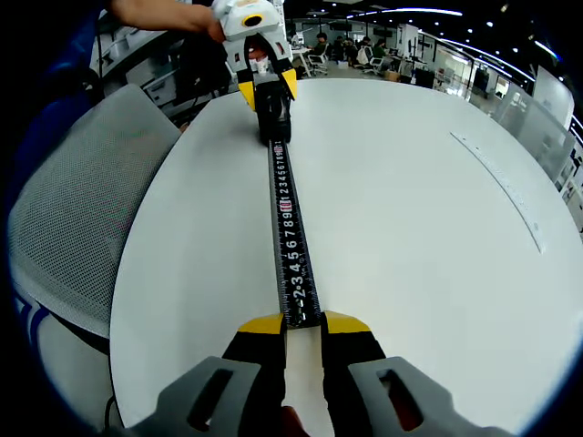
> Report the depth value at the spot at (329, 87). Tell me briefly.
17.5 inches or so.
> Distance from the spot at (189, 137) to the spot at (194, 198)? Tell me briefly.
Just about 8.8 inches.
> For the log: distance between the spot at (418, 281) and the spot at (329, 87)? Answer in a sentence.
It comes to 21.0 inches.
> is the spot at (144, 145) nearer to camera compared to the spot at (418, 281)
No
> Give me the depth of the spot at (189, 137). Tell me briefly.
13.1 inches from the camera.
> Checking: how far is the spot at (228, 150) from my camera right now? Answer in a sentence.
Its depth is about 10.6 inches.
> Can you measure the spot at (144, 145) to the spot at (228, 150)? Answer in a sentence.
I get 7.8 inches.
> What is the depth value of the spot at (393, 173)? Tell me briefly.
8.2 inches.
